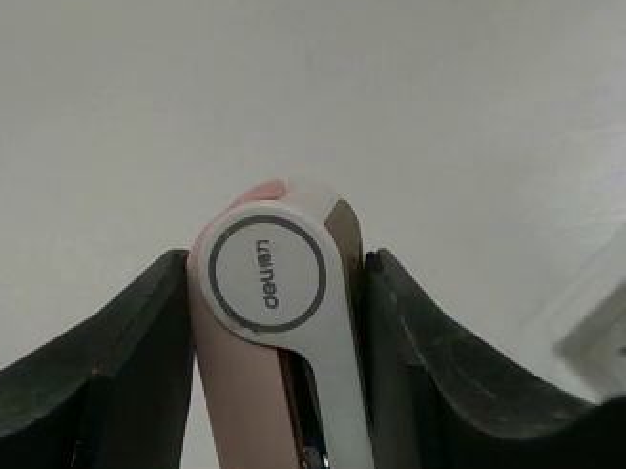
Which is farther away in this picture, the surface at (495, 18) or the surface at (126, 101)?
the surface at (126, 101)
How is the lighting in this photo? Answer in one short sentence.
The lighting is dim and the image looks a little soft.
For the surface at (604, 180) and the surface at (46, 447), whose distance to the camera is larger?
the surface at (604, 180)
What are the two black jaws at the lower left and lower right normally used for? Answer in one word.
Gripping
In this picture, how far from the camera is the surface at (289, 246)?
4.9 inches
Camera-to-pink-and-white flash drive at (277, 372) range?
5.2 inches
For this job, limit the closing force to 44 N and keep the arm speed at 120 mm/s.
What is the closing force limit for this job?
44 N
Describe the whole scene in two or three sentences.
A pink and white object with a round, ringed logo on its end sits between two black fingers. Behind it is a plain, pale grey surface. Part of a whitish object with a darker grey area shows at the right edge.
